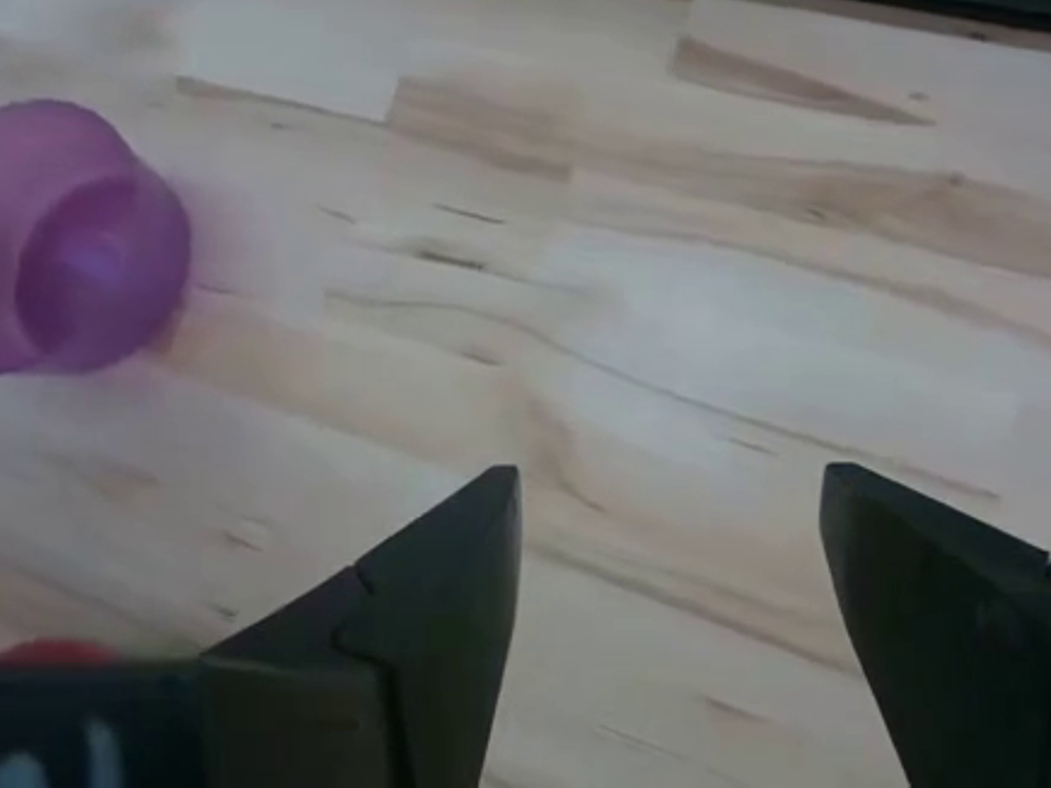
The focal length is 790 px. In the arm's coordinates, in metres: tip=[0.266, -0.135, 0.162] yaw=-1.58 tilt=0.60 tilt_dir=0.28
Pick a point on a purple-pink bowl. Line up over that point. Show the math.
Purple-pink bowl: at (44, 235)
Spot straight below the gripper: (724, 513)
Error right in the image ≈ -0.295 m
Error up in the image ≈ 0.121 m
Image right, in the arm's axes = (cos(yaw), sin(yaw)) = (cos(-1.58), sin(-1.58)) = (-0.009, -1.000)
Image up, in the arm's axes = (-sin(yaw), cos(yaw)) = (1.000, -0.009)
Move = error right * image right + error up * image up = -0.295 * (-0.009, -1.000) + 0.121 * (1.000, -0.009) = (0.124, 0.294) m
Goal = tip + move = (0.266, -0.135) + (0.124, 0.294) = (0.390, 0.159) m
Distance to move = sqrt(0.124^2 + 0.294^2) = 0.319 m
Lined up before moving (within 0.02 m)? 0.319 >= 0.02, so no
